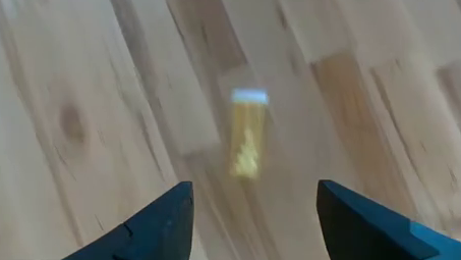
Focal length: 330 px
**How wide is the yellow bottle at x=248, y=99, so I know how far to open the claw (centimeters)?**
about 2.4 cm

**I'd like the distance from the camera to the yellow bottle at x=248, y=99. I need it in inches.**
about 10.5 in

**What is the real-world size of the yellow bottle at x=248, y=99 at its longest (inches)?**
about 2.8 in

